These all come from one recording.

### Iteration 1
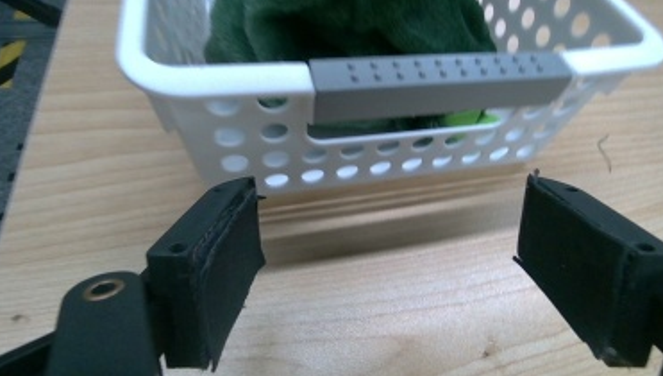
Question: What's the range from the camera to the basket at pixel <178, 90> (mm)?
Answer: 95 mm

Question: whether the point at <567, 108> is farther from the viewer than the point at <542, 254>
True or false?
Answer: true


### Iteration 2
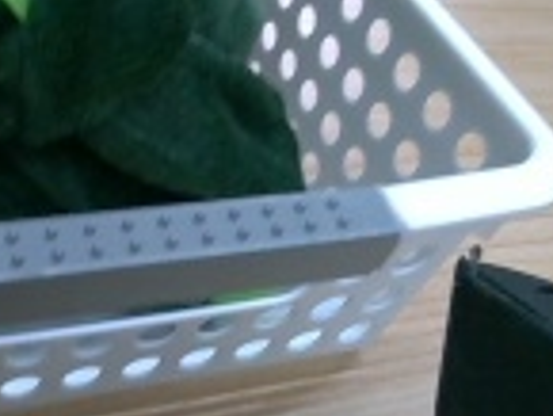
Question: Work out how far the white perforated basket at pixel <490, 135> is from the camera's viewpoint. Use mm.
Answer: 194 mm

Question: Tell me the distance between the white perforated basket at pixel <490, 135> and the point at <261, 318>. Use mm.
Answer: 62 mm

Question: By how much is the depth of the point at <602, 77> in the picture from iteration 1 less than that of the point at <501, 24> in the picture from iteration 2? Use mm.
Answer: 246 mm


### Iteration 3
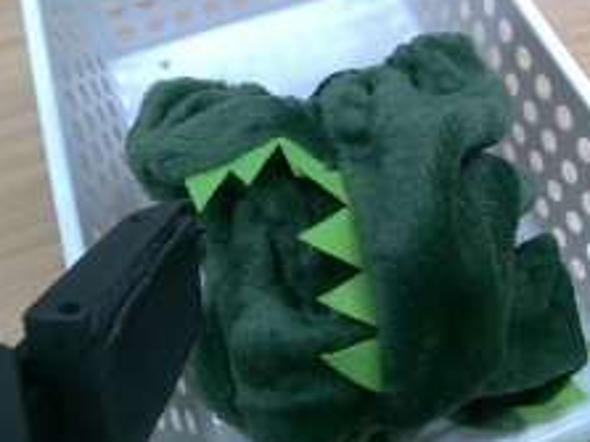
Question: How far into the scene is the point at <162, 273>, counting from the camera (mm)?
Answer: 84 mm


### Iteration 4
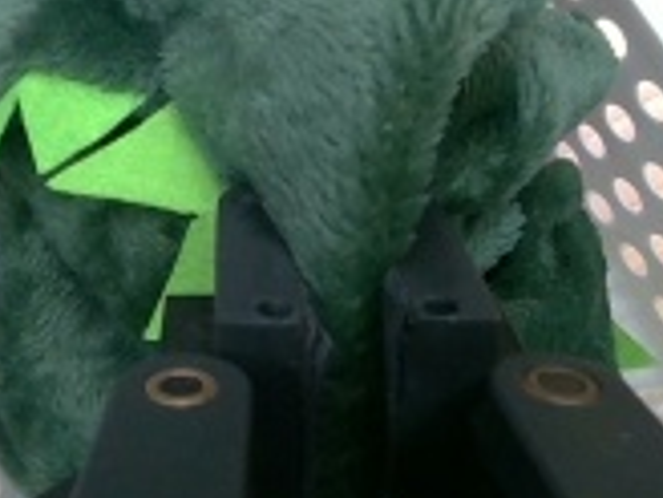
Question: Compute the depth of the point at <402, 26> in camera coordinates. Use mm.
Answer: 88 mm

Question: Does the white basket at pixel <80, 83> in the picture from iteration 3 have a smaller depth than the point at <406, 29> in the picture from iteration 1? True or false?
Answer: false

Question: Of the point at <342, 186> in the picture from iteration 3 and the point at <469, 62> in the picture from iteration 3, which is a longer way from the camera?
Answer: the point at <469, 62> in the picture from iteration 3

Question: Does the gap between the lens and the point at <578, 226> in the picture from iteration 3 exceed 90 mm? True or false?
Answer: true

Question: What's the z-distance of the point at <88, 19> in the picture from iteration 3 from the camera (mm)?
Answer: 264 mm

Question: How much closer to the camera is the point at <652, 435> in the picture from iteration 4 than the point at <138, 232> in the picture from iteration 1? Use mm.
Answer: 84 mm

